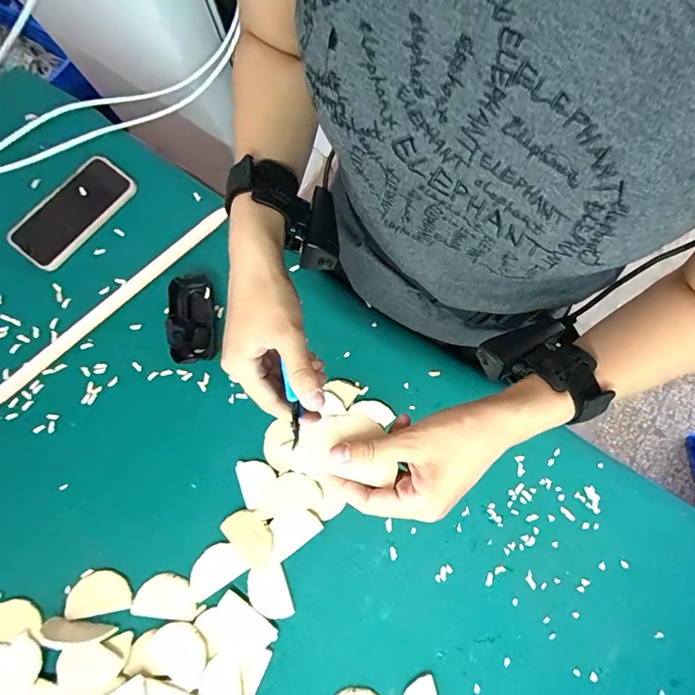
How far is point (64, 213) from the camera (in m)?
0.533
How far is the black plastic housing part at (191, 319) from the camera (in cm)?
50.1
